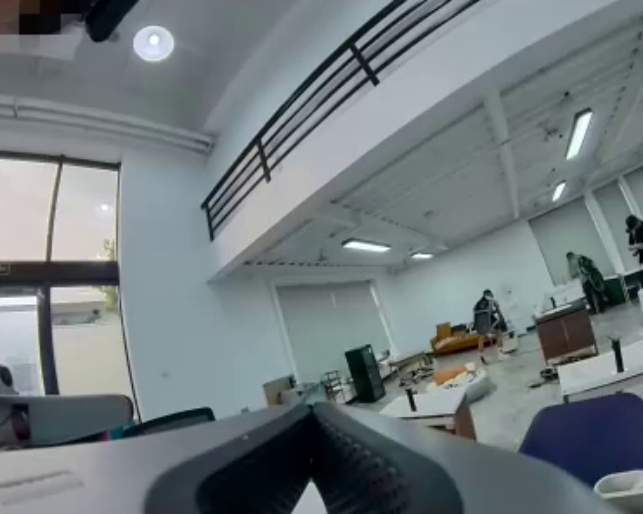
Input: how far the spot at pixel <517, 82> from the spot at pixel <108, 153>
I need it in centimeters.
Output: About 510.0cm
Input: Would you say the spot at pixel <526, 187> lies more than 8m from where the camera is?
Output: No
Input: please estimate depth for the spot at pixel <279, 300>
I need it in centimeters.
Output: About 449.1cm
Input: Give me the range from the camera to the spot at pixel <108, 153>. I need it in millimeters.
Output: About 3234mm
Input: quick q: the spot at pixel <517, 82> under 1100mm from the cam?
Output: No
